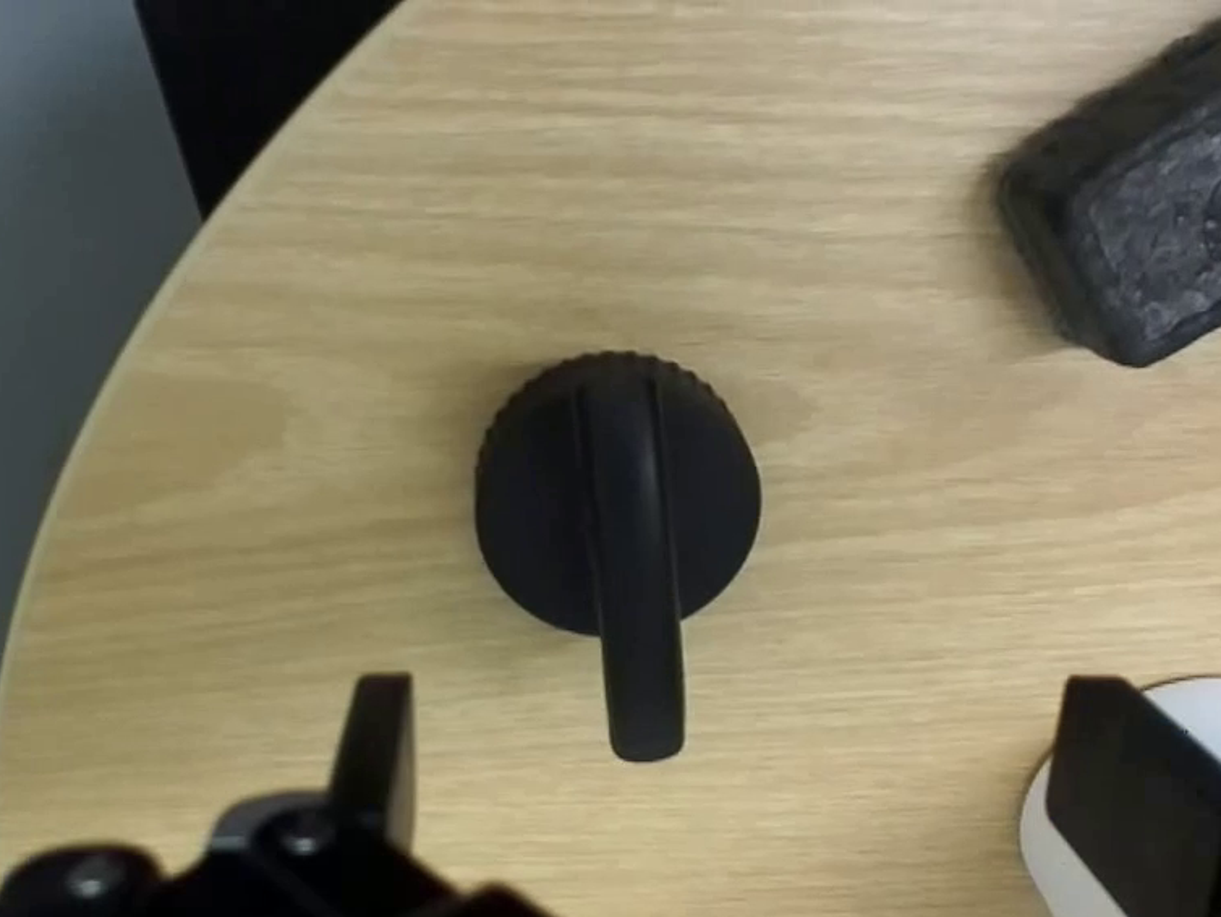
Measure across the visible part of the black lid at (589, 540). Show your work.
Real size ≈ 6.6 cm
Opposite edges: (474, 499), (726, 589)
Size in the image = √((726 - 474)² + (589 - 499)²) = 268 px
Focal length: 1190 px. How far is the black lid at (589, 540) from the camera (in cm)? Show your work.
Depth = focal length · real size / size in the image = 1190 · 6.6 / 268 = 29.3 cm
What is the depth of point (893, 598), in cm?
31.8
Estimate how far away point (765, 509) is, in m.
0.302
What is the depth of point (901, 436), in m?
0.294
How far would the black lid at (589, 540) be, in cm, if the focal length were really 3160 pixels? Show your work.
Depth = focal length · real size / size in the image = 3160 · 6.6 / 268 = 77.8 cm
